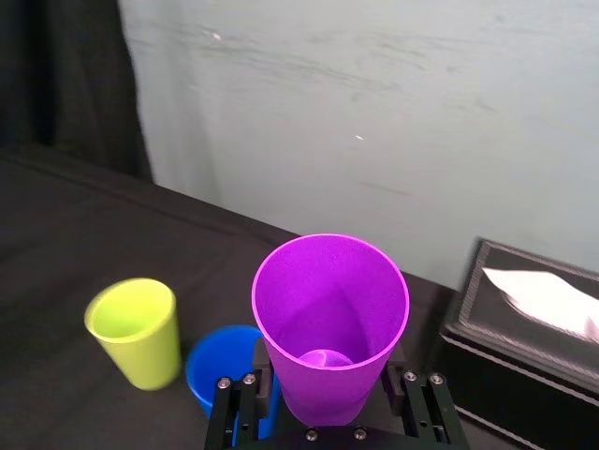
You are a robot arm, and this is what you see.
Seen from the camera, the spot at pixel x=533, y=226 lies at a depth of 59 cm.
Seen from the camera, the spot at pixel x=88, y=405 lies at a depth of 31 cm.
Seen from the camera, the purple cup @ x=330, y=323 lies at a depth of 19 cm.
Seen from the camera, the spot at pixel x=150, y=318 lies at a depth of 33 cm.
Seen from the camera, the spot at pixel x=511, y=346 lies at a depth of 25 cm.
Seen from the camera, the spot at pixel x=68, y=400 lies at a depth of 31 cm.
